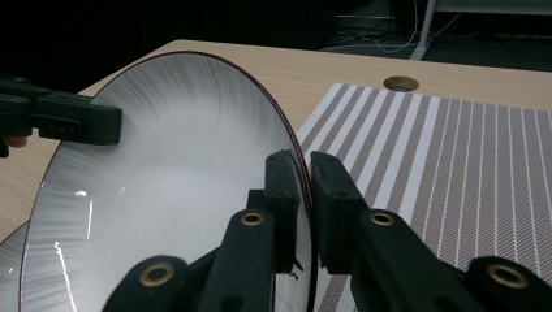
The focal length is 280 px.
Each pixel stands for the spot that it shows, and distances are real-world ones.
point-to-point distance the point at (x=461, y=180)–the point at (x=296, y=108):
21.9 cm
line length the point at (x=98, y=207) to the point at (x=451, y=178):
30.2 cm
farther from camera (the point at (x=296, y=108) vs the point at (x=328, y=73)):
the point at (x=328, y=73)
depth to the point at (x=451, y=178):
27.8 cm
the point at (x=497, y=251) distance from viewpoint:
22.1 cm
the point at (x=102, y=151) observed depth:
17.3 cm
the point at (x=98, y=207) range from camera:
17.2 cm
